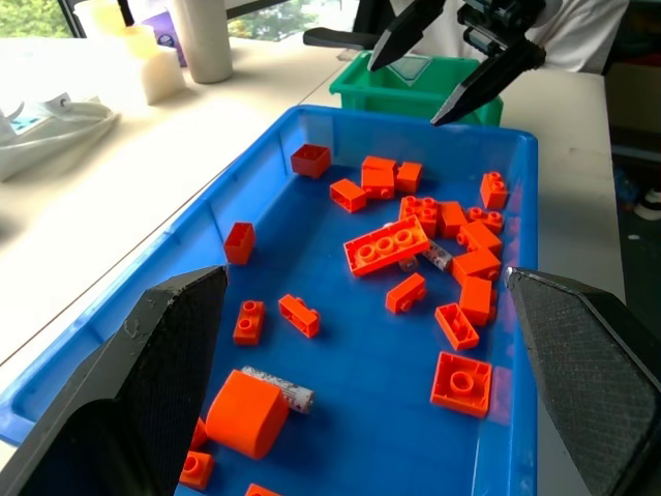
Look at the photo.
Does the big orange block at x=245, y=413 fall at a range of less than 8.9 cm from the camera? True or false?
False
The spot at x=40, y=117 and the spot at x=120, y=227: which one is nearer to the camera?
spot at x=120, y=227
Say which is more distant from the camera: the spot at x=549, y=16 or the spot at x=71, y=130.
spot at x=71, y=130
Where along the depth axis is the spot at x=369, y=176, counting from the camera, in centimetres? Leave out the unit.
37.3
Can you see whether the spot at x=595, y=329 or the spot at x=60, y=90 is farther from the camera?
spot at x=60, y=90
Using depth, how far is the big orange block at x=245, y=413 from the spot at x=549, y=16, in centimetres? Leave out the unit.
31.3
